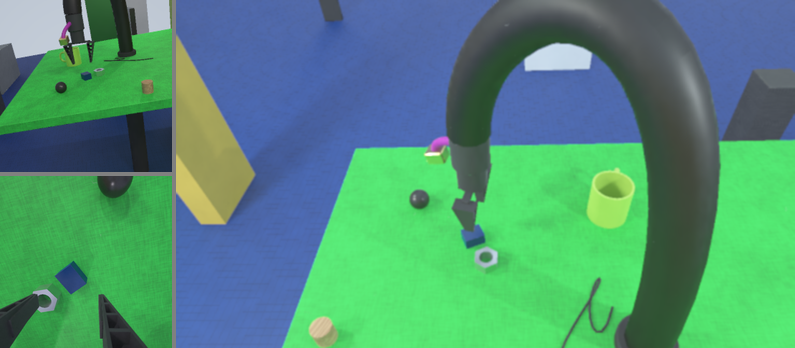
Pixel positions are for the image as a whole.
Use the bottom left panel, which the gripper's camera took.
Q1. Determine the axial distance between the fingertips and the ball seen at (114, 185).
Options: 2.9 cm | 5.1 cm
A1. 2.9 cm

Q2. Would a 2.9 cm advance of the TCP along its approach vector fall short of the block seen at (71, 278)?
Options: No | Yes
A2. Yes

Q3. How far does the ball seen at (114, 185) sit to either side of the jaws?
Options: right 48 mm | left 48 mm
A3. right 48 mm

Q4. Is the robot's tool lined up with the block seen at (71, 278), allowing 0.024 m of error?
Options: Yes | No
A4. Yes

